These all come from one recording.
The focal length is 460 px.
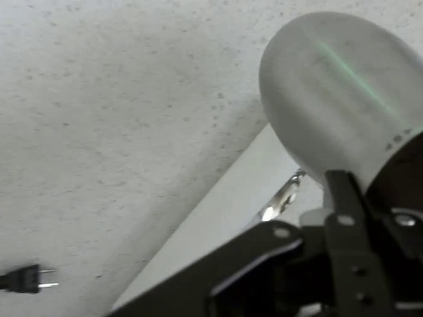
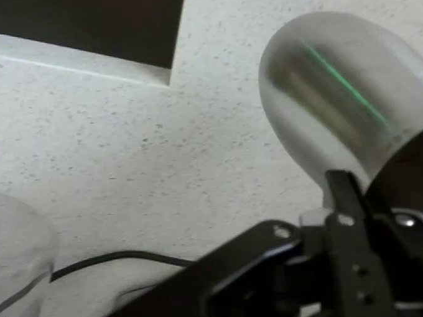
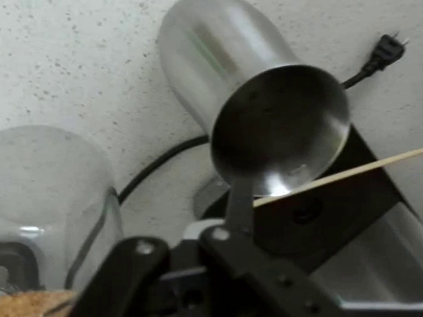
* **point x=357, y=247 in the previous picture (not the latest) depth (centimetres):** 10.7
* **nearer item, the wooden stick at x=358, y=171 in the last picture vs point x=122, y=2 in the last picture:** point x=122, y=2 in the last picture
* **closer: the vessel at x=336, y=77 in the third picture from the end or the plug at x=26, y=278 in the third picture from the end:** vessel
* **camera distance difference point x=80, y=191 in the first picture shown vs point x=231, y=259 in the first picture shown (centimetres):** 29.6
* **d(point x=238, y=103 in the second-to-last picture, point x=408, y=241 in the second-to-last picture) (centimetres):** 27.3
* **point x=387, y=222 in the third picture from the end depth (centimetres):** 12.3
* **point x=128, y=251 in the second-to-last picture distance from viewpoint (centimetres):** 46.6
